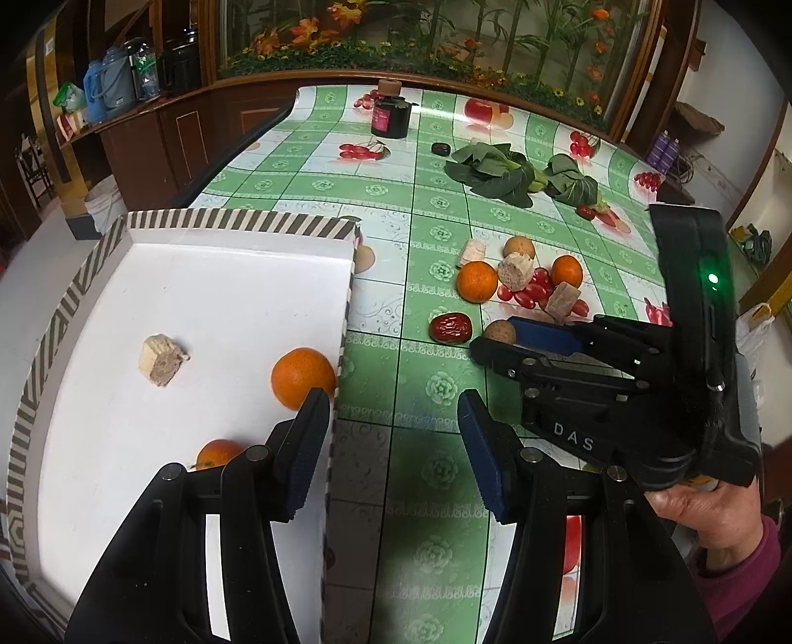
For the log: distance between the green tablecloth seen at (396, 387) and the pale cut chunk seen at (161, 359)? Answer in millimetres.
143 mm
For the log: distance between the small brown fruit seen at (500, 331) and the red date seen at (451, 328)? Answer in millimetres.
33 mm
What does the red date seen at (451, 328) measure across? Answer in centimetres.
2.8 cm
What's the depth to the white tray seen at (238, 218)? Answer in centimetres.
20.1 cm
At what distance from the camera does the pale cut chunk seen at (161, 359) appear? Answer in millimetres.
139 mm
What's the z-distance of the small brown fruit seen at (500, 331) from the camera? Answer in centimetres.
18.9 cm
